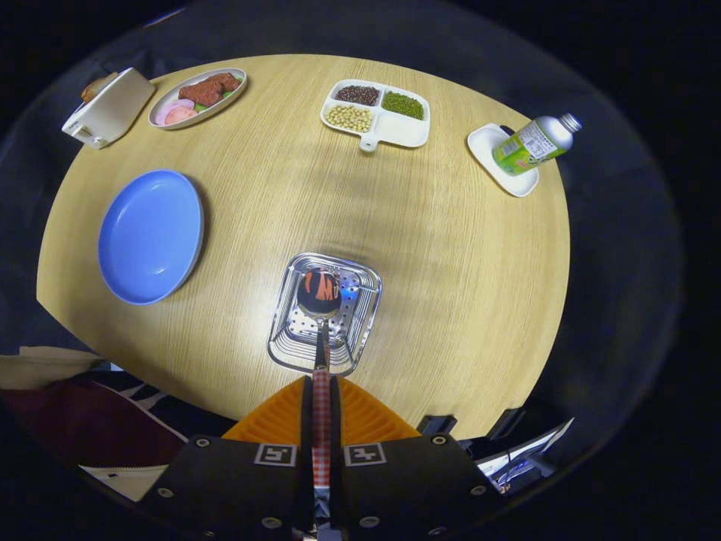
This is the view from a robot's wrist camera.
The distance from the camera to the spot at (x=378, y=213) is 291 mm.
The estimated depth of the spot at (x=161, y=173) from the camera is 227 mm.
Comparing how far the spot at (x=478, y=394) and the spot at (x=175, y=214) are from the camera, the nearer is the spot at (x=175, y=214).
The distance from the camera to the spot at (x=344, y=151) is 295 mm.
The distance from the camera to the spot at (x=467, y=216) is 308 mm.
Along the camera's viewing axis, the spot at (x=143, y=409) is 179 mm out.
